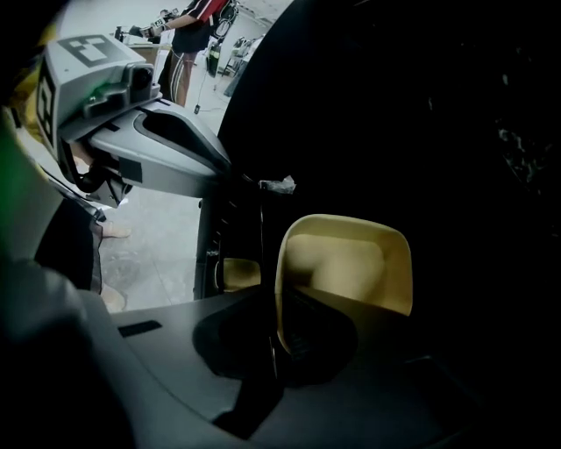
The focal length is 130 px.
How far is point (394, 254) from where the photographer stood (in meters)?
0.135

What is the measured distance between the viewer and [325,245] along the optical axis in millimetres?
137

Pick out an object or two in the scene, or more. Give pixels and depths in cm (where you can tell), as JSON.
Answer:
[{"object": "yellow container", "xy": [346, 262], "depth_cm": 13.6}, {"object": "person", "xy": [189, 44]}, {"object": "black mini fridge", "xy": [438, 105]}]

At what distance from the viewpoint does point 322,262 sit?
13.4 centimetres

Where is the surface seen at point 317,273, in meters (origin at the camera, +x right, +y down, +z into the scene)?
(0.039, 0.053, 0.133)

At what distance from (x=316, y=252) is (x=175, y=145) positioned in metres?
0.153

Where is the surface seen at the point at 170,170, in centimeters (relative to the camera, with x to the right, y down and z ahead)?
(-6.8, -3.2, 6.4)

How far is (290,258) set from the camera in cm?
13.2

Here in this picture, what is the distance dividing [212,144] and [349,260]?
17.7 centimetres

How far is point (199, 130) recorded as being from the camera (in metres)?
0.089

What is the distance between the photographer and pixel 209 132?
0.097m

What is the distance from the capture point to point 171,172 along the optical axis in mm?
65

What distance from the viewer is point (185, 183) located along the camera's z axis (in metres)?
0.074

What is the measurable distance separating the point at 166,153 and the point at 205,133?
0.155 feet
